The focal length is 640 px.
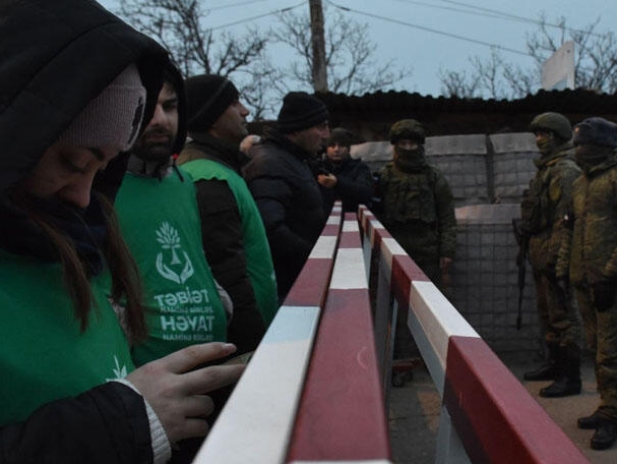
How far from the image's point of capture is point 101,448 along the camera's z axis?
918 millimetres

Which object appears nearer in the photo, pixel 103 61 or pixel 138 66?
pixel 103 61

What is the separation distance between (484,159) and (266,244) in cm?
526

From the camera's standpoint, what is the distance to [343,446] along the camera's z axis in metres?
0.50

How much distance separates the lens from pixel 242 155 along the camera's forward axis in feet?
9.64

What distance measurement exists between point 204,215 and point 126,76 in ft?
4.57

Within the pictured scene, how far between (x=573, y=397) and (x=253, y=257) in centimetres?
381

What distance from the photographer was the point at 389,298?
2612mm

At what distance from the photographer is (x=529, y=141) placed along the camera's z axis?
290 inches

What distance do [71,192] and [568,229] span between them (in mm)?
4713

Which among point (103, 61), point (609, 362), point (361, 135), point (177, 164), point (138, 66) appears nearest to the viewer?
point (103, 61)

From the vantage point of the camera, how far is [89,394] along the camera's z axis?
3.13 feet

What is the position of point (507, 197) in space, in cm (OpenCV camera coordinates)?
(232, -40, 737)

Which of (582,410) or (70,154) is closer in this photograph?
(70,154)

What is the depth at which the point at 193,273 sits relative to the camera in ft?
6.73

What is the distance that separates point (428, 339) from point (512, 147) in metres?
6.68

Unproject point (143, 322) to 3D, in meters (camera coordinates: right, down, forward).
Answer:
(-0.37, 0.20, 1.48)

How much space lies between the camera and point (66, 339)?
1042 mm

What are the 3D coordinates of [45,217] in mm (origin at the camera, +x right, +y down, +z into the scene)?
(-420, -23, 1053)

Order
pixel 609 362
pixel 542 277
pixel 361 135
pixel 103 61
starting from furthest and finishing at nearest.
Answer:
pixel 361 135 > pixel 542 277 > pixel 609 362 > pixel 103 61

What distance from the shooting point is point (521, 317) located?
21.2 ft

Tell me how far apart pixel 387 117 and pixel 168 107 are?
254 inches
